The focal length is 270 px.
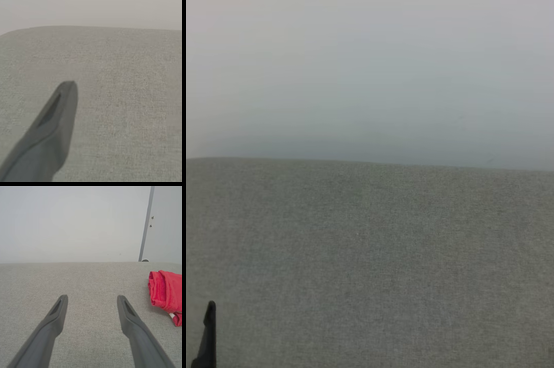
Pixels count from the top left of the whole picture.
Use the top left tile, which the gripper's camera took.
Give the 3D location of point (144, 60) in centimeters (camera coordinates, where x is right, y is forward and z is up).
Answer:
(7.1, 35.2, 4.0)

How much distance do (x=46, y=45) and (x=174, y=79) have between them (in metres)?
0.22

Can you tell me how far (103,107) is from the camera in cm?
29.9

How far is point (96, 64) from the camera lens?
1.199 ft

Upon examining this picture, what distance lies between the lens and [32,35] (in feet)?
1.55

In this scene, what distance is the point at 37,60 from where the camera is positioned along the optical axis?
0.40 metres

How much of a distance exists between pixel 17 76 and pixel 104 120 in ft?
0.50

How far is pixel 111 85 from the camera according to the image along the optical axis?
323mm

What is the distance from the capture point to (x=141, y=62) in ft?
1.14

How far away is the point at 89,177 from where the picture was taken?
246mm

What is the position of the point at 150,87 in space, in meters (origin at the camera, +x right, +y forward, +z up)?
(0.069, 0.309, 0.003)

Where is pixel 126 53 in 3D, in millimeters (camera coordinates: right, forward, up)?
(50, 372, 53)

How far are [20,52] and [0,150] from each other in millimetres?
190

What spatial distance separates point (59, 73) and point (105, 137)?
0.417 feet

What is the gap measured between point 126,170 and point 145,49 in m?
0.19

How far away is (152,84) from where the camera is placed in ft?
1.02

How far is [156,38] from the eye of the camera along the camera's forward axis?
1.290 feet

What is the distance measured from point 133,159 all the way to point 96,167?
33mm
